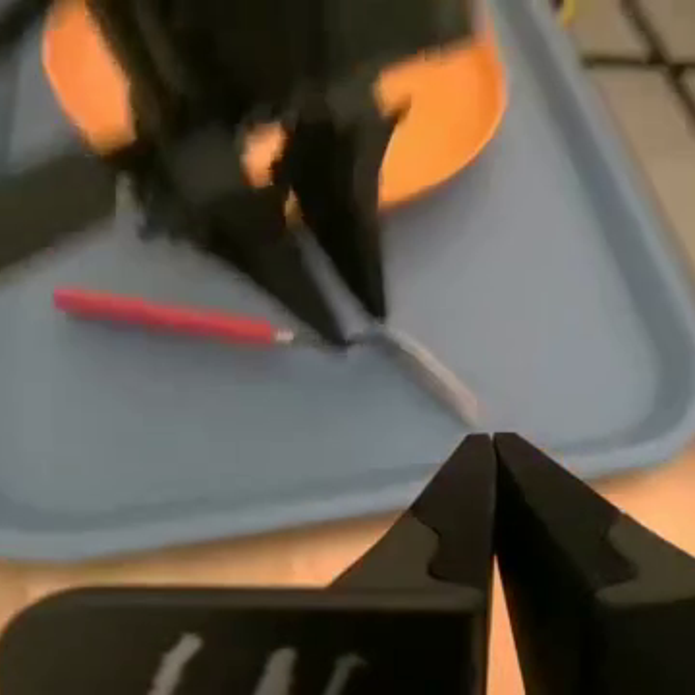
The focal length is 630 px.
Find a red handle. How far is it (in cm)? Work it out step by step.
Pixel: (87, 305)
Opposite edges: (55, 298), (289, 337)
Apparent size = sqrt((289 - 55)^2 + (337 - 298)^2) = 237 px
Real size: about 10.3 cm
Depth = focal length * real size / apparent size = 630 * 10.3 / 237 = 27.4 cm
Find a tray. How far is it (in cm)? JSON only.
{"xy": [91, 441], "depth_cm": 25.2}
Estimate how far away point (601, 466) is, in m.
0.265
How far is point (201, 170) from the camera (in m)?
0.176
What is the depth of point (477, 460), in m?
0.091
